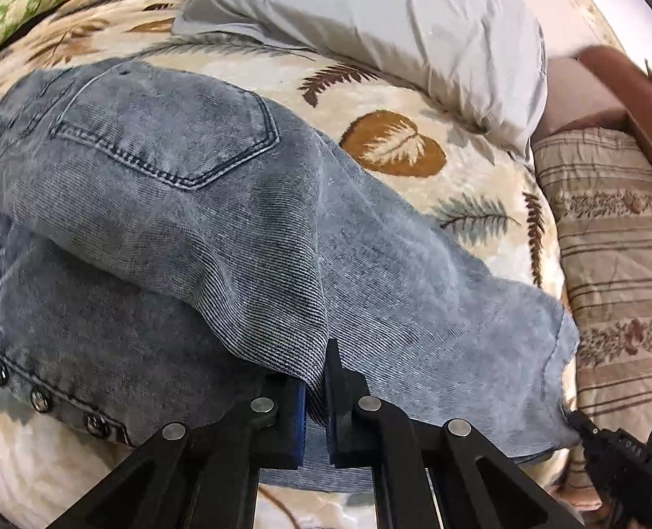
> leaf-print blanket visible? Yes or no?
yes
> Do you have the jeans in sight? Yes or no?
yes
> Depth reading at the spot at (350, 242)? Reply in plain English.
5.6 inches from the camera.
> Tell me the distance between the camera and the spot at (152, 322). Reply in plain English.
Depth: 3.9 inches.
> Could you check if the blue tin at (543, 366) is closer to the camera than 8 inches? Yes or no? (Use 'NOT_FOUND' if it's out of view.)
NOT_FOUND
